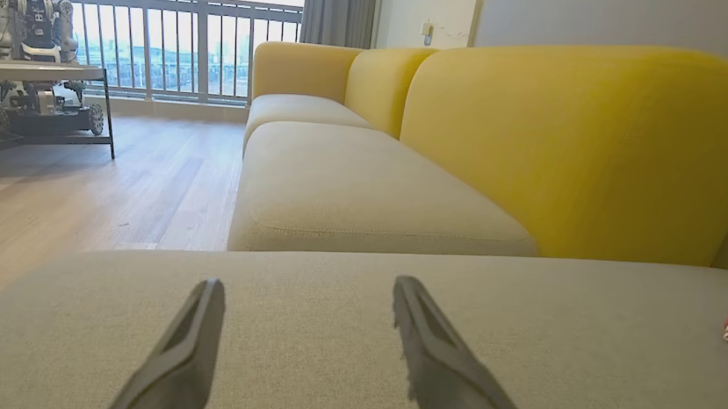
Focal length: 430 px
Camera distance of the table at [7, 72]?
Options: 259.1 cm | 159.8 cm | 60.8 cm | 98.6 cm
159.8 cm
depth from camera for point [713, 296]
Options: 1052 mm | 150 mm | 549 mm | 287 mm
549 mm
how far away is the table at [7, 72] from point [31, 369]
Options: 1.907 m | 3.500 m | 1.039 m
1.907 m
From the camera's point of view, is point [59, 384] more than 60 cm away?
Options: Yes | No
No
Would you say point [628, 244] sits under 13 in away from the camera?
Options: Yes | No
No
